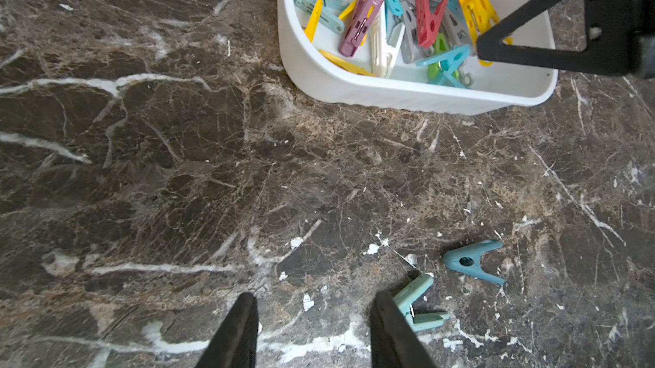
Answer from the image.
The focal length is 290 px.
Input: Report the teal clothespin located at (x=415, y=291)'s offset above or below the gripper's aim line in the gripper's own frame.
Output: 102mm down
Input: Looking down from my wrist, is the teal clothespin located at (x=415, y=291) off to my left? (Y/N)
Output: N
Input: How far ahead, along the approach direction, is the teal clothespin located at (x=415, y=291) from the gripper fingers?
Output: 86mm
